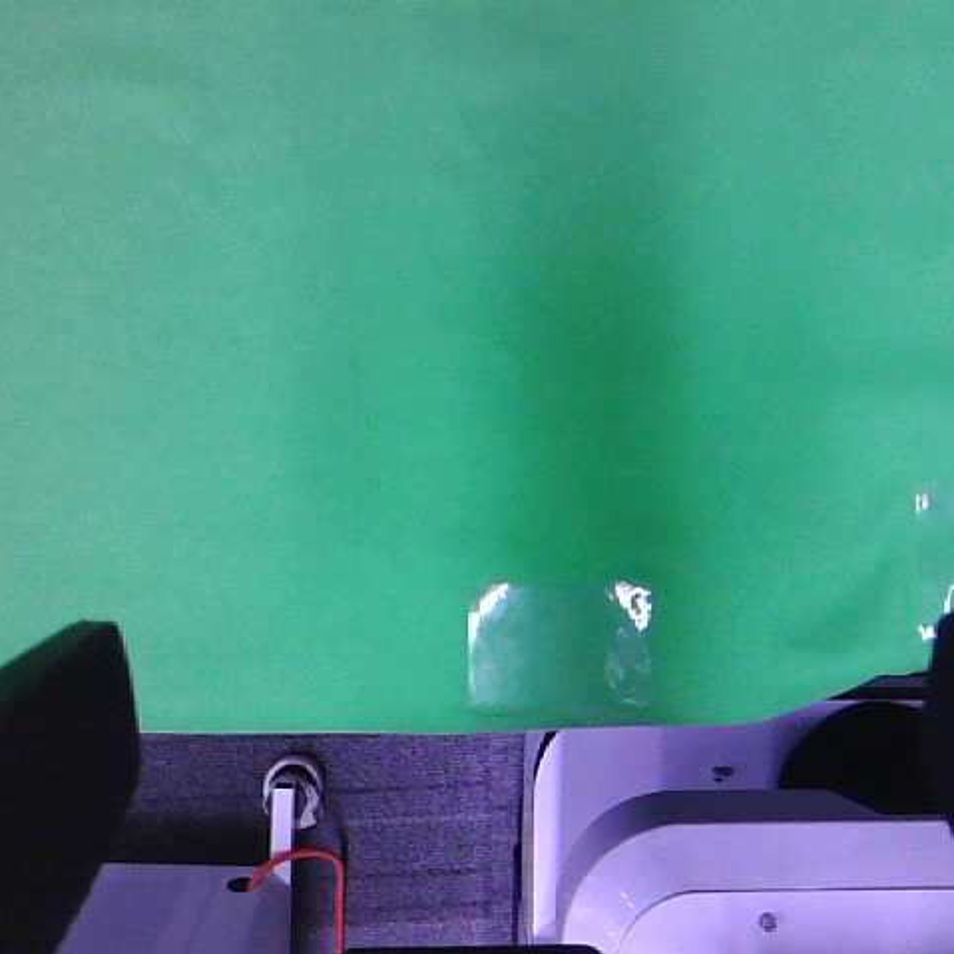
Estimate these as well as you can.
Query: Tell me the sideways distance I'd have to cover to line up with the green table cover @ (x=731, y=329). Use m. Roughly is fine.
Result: Looks like 0.07 meters to the right.
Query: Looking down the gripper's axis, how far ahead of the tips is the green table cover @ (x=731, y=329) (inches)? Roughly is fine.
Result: Close to 8 inches.
